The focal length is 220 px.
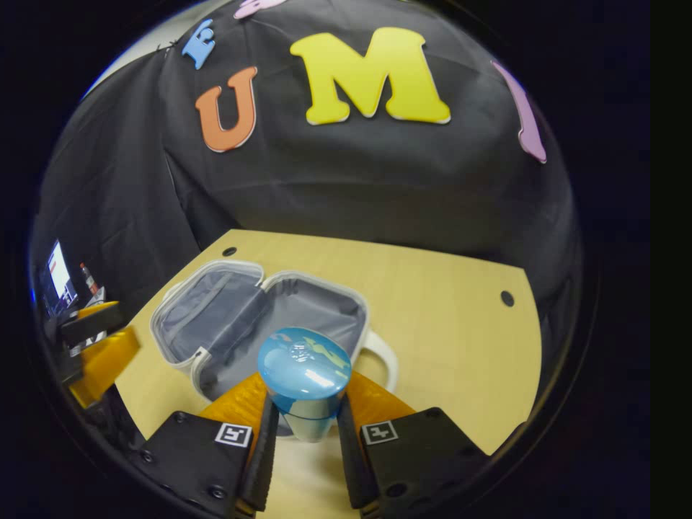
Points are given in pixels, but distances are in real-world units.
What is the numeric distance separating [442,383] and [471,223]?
405mm

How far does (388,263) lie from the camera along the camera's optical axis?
56.6cm

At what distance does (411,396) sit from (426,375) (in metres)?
0.049

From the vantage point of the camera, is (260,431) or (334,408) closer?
(260,431)

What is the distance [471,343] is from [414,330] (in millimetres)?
138

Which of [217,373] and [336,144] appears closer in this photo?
[217,373]

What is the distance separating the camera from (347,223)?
0.610m

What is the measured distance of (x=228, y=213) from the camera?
76.2 centimetres

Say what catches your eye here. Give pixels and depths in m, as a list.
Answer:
- suitcase (261, 316): 0.403 m
- tabletop (442, 316): 0.412 m
- round blue cap (304, 374): 0.076 m

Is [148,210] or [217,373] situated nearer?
[217,373]

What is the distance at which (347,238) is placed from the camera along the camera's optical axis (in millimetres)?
650

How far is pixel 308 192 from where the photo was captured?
0.584 metres

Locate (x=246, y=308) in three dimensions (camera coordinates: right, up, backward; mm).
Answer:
(-186, -105, -372)

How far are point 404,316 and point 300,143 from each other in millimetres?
537

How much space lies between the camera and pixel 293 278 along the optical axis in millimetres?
448

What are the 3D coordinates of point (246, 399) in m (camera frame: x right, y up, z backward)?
(-0.048, -0.083, -0.081)

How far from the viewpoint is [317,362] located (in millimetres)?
82

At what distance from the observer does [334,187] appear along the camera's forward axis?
0.546 metres
